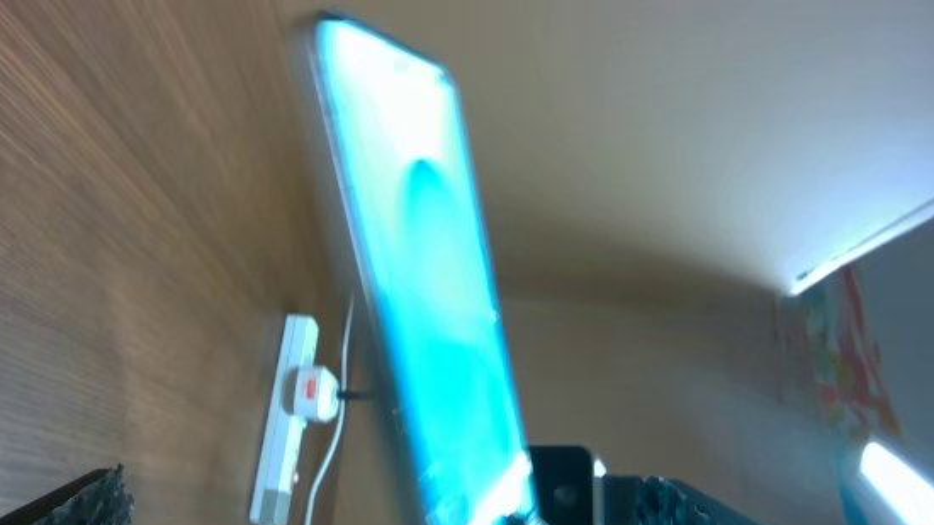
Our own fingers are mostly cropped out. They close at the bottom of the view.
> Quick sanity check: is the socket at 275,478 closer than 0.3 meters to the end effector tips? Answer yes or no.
No
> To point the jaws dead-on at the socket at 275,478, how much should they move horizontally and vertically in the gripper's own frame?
0.110 meters left and 0.291 meters down
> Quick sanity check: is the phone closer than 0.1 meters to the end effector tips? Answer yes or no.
Yes
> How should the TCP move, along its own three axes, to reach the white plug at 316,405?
0.074 meters left, 0.238 meters down and 0.353 meters forward
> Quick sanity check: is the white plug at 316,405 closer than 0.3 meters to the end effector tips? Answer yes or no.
No
